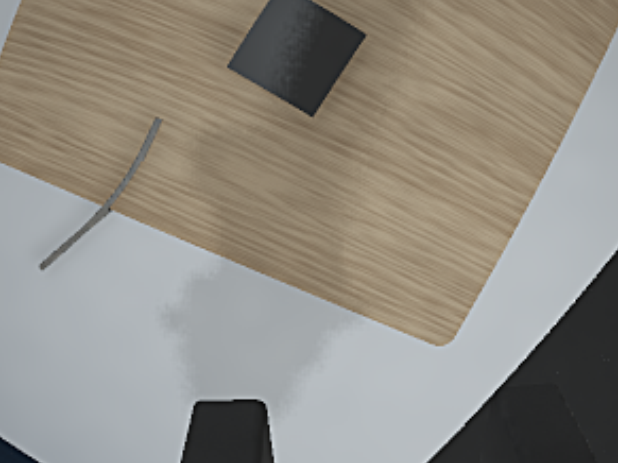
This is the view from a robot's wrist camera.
Q1. please estimate depth for point (x=255, y=130)
A1. About 356 millimetres.

Q2. How far does the tile at pixel (x=296, y=49) lie from the point of view of this shot?
A2. About 337 millimetres.

Q3. For this image, determine the depth of point (x=156, y=379).
A3. About 398 millimetres.

Q4. what is distance of point (x=56, y=139) to the camera
A4. About 351 millimetres.

Q5. Tell me the depth offset from point (x=396, y=396) to point (x=610, y=277).
A5. About 784 millimetres.

Q6. Determine whether point (x=510, y=266) is located at a distance greater than 170 millimetres from the camera.
A6. Yes.

